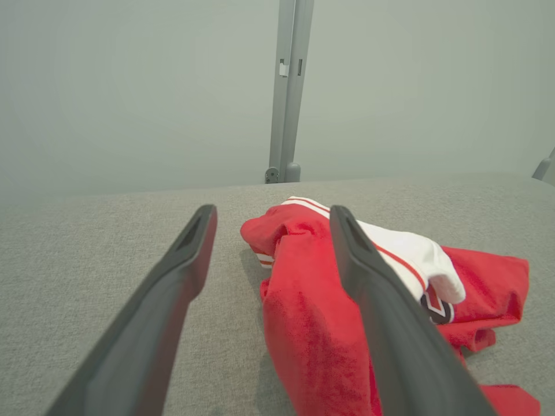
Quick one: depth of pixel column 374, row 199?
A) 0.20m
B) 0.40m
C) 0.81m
B
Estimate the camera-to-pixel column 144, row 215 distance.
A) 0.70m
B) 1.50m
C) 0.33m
C
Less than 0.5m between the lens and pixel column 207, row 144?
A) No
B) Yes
A
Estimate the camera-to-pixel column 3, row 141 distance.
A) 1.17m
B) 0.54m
B
